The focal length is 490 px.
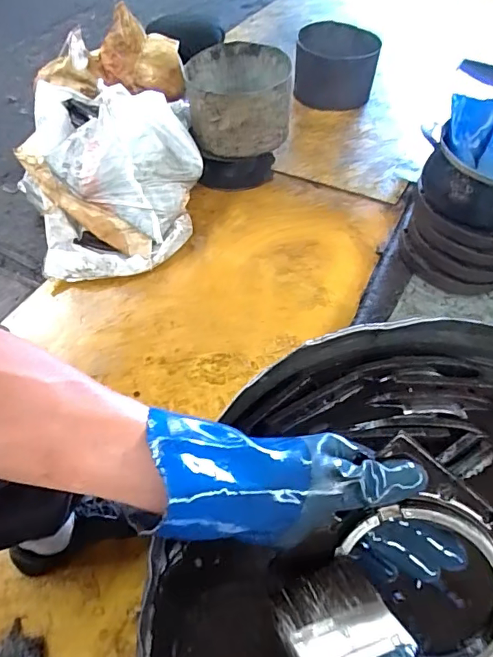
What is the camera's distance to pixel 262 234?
125.4 centimetres

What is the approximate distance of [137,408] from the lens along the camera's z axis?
0.355 metres

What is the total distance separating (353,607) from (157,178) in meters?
1.058

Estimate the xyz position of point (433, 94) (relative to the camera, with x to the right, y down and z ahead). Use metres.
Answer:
(0.631, -0.801, 1.664)

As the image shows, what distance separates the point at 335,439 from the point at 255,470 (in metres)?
0.077

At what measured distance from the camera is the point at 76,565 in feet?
2.489

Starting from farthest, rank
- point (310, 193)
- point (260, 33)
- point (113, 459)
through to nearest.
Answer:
1. point (260, 33)
2. point (310, 193)
3. point (113, 459)

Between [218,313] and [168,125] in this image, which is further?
[168,125]

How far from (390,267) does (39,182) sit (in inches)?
33.68

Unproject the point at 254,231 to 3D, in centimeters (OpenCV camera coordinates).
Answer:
(1.8, -25.6, 126.0)

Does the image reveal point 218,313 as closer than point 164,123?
Yes

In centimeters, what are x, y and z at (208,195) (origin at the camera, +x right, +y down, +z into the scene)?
(-10.7, -37.5, 134.5)

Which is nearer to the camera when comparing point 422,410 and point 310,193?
point 422,410

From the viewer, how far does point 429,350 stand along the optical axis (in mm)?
600

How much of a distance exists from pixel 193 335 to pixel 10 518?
62.3cm

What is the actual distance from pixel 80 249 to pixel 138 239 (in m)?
0.141

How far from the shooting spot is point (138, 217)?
3.793ft

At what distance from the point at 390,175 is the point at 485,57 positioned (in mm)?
916

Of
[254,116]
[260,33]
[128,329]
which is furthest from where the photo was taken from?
[260,33]

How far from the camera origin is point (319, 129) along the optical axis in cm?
154.0

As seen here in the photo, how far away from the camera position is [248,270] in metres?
1.172

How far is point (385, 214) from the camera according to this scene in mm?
1296

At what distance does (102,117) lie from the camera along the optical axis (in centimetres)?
109.9
